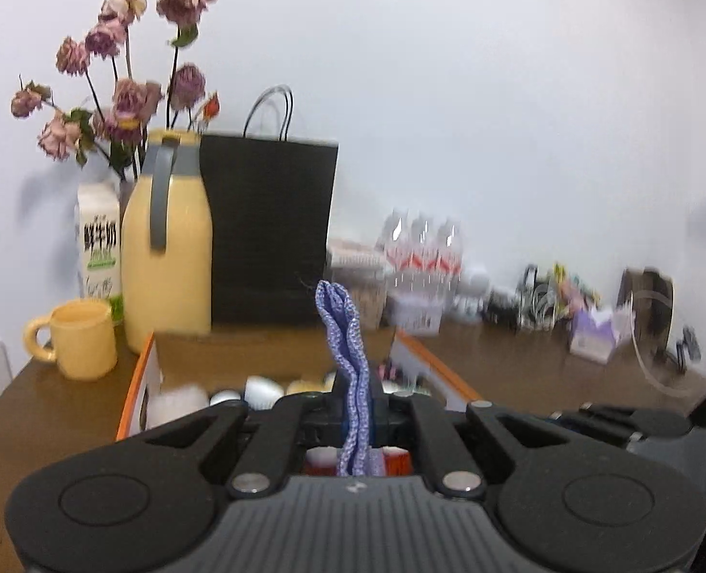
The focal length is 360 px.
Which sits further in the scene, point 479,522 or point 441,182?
point 441,182

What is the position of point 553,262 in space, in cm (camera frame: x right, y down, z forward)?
(56.4, -6.8, 90.1)

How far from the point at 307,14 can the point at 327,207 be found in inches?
16.71

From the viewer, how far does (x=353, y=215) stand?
0.73 m

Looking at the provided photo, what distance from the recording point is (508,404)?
0.46m

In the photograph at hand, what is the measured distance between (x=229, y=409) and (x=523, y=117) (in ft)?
3.04

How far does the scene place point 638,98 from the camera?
0.83 meters

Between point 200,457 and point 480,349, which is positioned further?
point 480,349

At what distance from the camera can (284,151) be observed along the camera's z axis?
1.838 ft

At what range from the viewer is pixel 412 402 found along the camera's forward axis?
98 mm

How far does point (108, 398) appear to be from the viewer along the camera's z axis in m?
0.34

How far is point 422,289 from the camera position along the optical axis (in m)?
0.76

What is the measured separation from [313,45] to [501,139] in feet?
1.57

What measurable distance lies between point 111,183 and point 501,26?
92.5cm

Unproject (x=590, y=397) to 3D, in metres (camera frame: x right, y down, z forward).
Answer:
(0.393, 0.184, 0.484)

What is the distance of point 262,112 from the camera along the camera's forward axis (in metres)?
0.62

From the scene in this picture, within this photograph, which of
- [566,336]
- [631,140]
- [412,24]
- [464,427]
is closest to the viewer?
[464,427]
